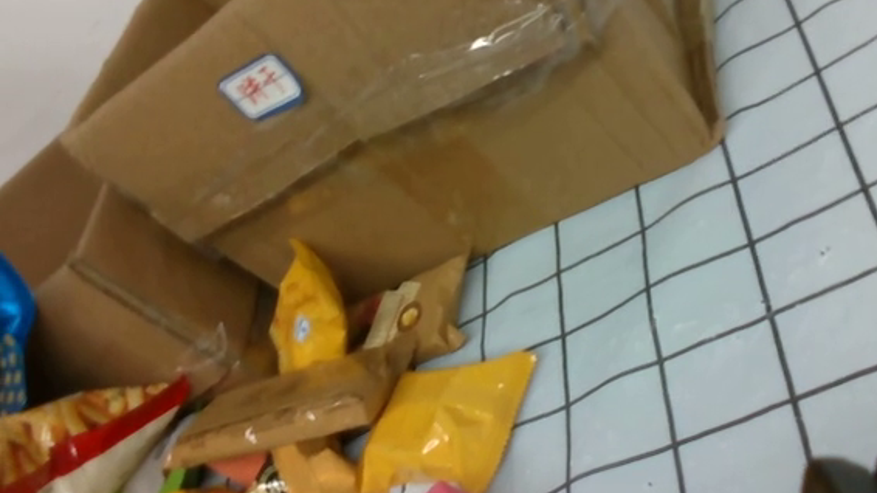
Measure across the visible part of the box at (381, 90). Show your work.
Real size ~ 31.7 cm
Endpoints: (90, 90), (713, 90)
Size in the image = 713 - 90 = 623 px
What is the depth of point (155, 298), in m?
0.485
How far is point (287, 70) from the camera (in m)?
0.406
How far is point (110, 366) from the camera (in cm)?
50.5
